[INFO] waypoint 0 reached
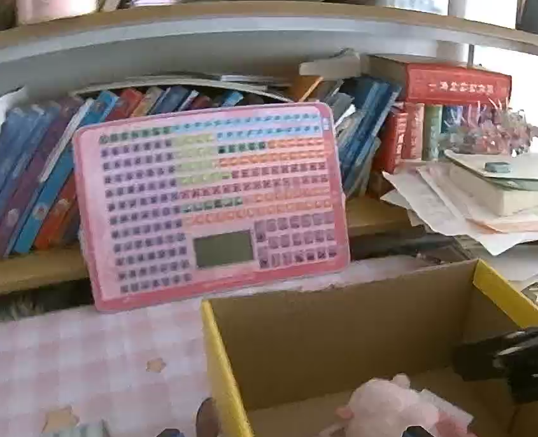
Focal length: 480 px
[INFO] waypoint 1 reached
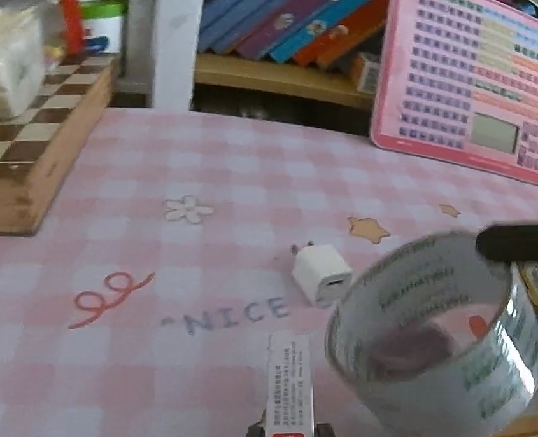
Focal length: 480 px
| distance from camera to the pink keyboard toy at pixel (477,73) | 20.3 inches. |
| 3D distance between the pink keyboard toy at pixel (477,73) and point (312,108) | 8.1 inches. |
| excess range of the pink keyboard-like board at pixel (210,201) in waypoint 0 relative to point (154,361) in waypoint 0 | 4.5 inches. |
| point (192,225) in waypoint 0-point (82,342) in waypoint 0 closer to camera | Point (82,342) in waypoint 0. |
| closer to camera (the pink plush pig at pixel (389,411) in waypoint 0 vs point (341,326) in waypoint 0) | The pink plush pig at pixel (389,411) in waypoint 0. |
